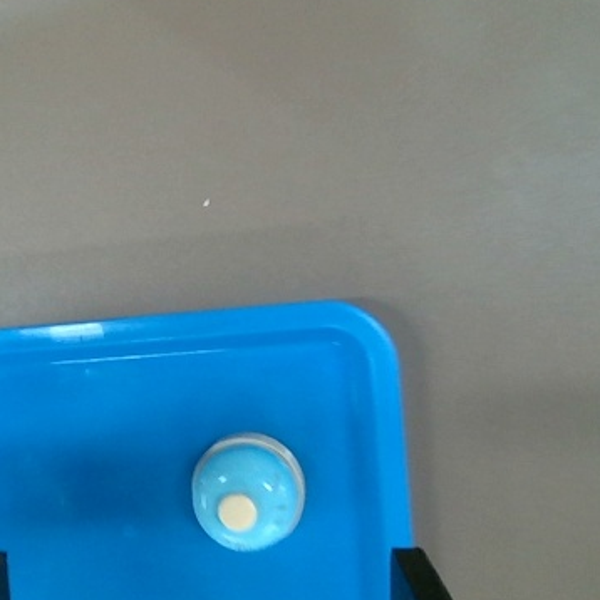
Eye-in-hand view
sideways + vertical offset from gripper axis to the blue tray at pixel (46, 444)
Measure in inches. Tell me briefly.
It's 4.3 in to the left and 1.6 in down.
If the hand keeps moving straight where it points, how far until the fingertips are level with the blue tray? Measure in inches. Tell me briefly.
Still 9.3 in.
